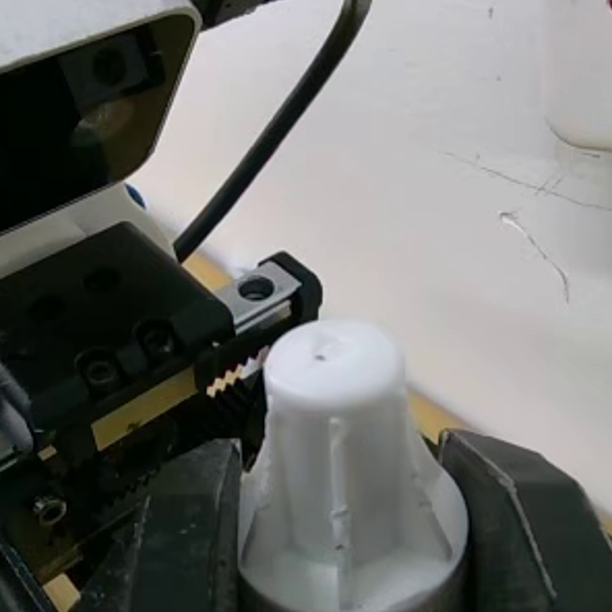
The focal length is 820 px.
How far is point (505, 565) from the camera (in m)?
0.077
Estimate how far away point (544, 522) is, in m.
0.074
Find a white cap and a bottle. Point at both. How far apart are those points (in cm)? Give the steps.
White cap: at (352, 517), depth ≈ 8.0 cm
Bottle: at (348, 590), depth ≈ 8.1 cm
Difference in the image plane ≈ 0.7 cm
Depth difference = 8.1 − 8.0 = 0.1 cm
Straight-line distance = √(difference in the image plane² + depth difference²) = √(0.7² + 0.1²) = 0.7 cm
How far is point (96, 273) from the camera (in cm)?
13.6
